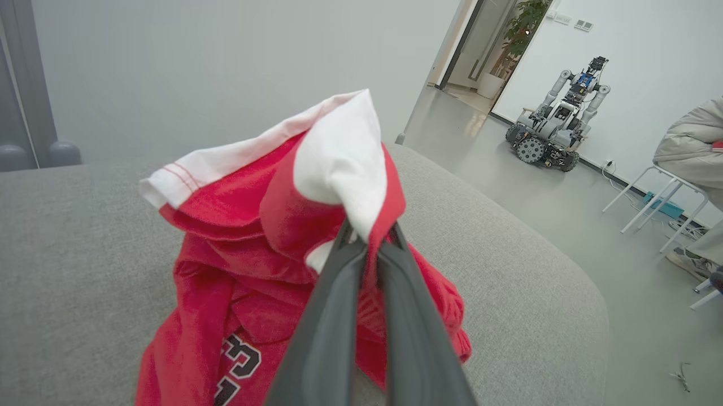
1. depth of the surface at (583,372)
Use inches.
10.6
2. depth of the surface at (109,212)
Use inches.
8.6
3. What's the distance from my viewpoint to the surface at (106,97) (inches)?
17.9
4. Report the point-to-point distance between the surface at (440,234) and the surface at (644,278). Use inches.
67.9
